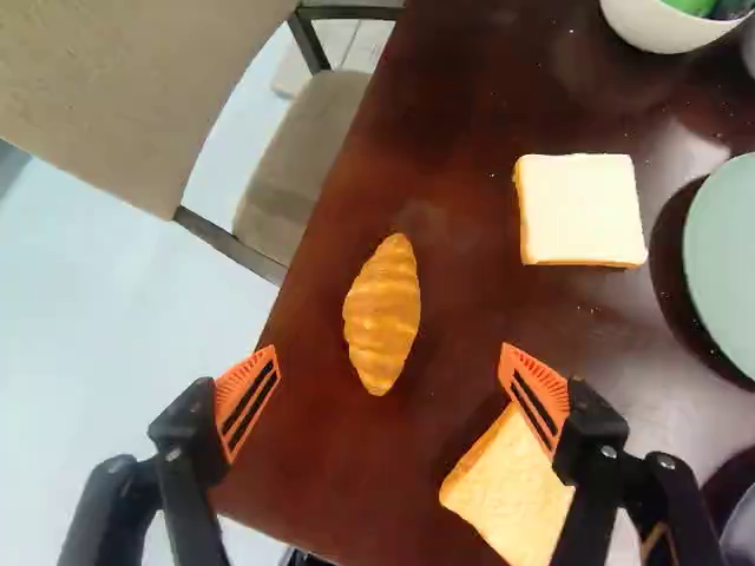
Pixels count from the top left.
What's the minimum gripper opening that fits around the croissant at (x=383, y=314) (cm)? ~6.7 cm.
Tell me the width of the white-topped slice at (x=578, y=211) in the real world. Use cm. ~11.6 cm.
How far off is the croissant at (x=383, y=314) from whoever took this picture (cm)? ~22.8 cm.
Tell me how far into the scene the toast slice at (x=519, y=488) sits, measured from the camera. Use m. ~0.232 m.
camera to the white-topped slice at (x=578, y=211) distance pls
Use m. ~0.269 m.
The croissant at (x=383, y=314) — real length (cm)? ~13.5 cm.
